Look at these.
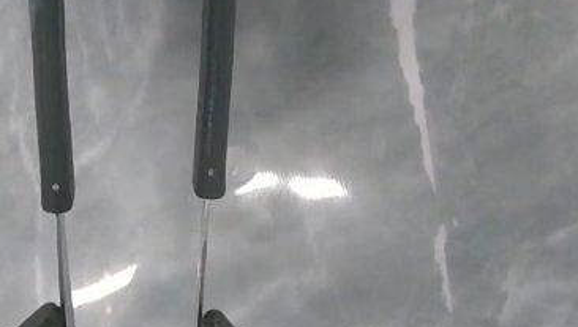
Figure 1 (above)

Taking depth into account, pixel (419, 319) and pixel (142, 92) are eleven centimetres apart.
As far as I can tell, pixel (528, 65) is nineteen centimetres from the camera.
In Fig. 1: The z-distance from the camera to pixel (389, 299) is twenty-two centimetres.
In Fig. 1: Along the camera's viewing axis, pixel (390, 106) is nineteen centimetres out.
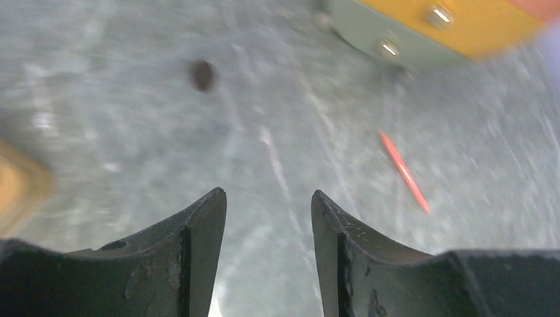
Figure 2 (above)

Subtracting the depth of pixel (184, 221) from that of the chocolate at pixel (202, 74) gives twenty-five centimetres.
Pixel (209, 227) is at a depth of twelve centimetres.
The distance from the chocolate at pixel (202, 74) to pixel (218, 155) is ten centimetres.
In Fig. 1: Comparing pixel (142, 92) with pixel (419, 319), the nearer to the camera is pixel (142, 92).
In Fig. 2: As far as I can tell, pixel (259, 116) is thirty-seven centimetres from the camera.
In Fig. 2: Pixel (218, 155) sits thirty-five centimetres from the camera.
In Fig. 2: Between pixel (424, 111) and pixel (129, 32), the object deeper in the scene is pixel (424, 111).
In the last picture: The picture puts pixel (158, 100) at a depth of thirty-three centimetres.
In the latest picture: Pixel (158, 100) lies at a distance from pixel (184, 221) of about twenty-seven centimetres.
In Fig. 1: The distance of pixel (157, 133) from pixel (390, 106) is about six centimetres.
